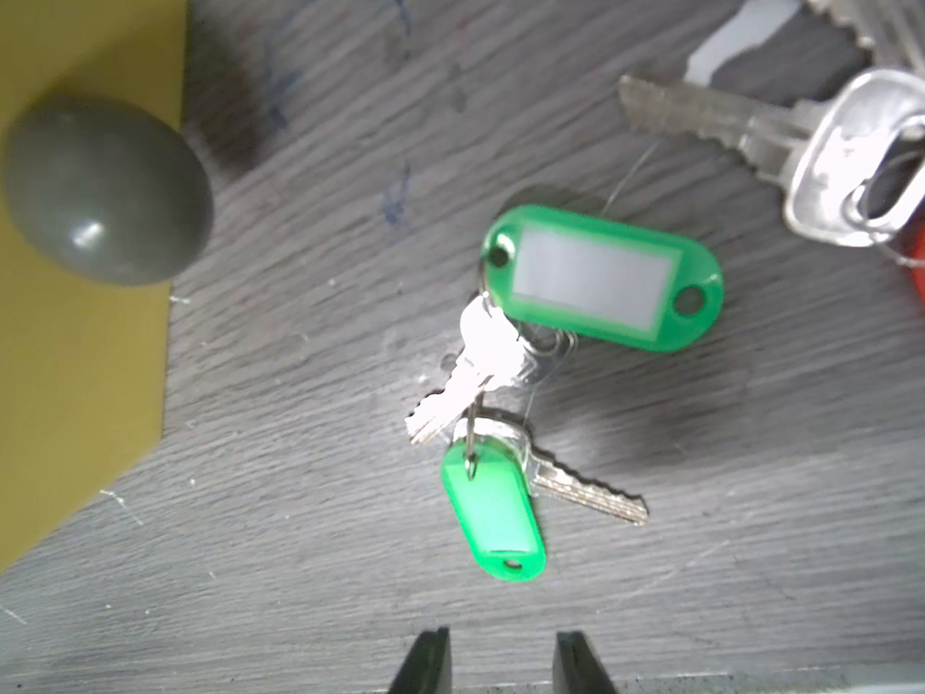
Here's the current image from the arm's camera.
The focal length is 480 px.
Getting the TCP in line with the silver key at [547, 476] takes 0.8 cm to the right and 1.2 cm up.
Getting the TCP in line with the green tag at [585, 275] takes 1.4 cm to the right and 6.3 cm up.
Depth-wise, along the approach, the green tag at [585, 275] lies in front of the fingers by 3.1 cm.
